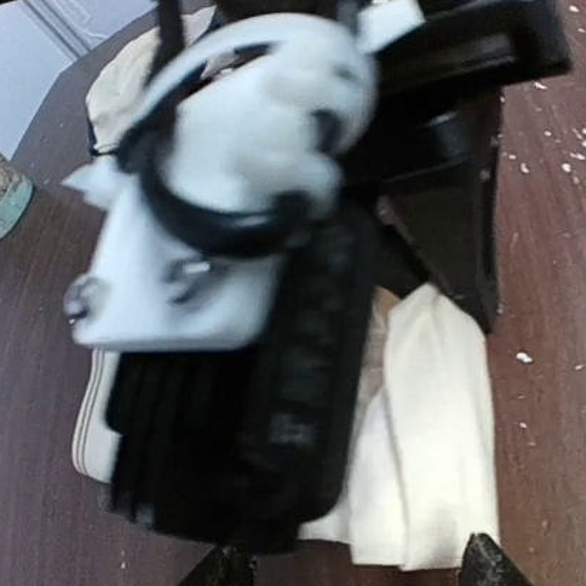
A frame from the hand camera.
Robot self-check: advance 0.009 m in gripper direction; still short of the cloth at (419, 492)?
yep
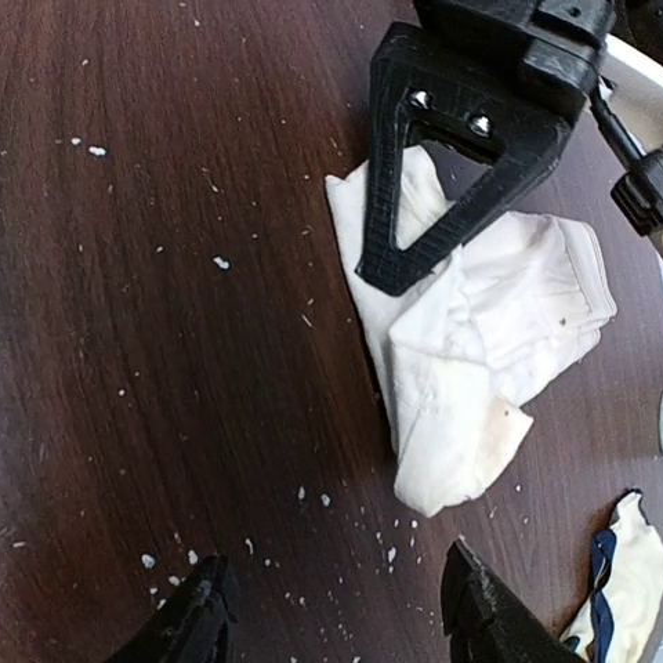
Robot self-check: advance 0.2 m in gripper direction; still short of the cloth at (515, 307)?
nope
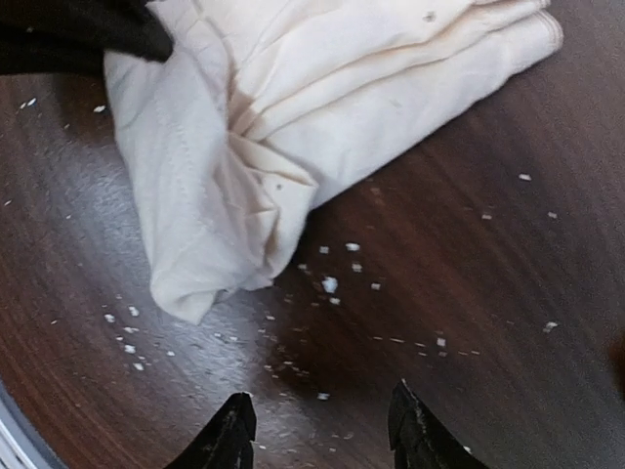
Robot self-check: advance 0.02 m in gripper direction; still short of the white garment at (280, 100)?
yep
